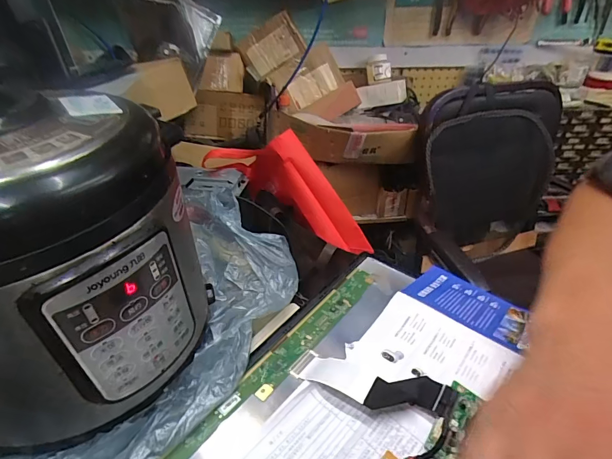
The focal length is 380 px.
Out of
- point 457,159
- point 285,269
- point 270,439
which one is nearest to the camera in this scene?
point 270,439

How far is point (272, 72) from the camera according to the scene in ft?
3.63

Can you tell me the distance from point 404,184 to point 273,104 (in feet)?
1.57

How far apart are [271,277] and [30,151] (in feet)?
1.00

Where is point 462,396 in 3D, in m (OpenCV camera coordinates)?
(0.155, 0.165, 0.372)

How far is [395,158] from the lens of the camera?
110.5 centimetres

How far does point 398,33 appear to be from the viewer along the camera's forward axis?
1.18m

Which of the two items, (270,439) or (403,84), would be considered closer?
(270,439)

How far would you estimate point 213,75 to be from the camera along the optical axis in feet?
3.58

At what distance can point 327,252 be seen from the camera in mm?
911

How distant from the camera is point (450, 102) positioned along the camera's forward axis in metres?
1.00

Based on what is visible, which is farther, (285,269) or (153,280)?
(285,269)

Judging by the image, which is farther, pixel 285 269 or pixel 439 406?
pixel 285 269

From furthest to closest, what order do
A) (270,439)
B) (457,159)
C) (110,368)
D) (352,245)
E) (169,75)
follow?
(457,159), (352,245), (169,75), (270,439), (110,368)

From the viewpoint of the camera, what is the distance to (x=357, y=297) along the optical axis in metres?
0.51

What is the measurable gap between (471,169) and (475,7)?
1.576 ft

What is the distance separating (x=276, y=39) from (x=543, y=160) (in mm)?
884

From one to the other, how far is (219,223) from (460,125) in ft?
2.64

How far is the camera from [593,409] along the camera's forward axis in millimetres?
168

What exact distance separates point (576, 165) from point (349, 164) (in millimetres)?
870

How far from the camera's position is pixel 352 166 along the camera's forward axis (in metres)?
1.12

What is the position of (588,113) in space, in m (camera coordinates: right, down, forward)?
(0.913, -0.375, 1.212)

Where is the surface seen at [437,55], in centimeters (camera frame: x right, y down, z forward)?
(43.8, -57.7, 124.6)
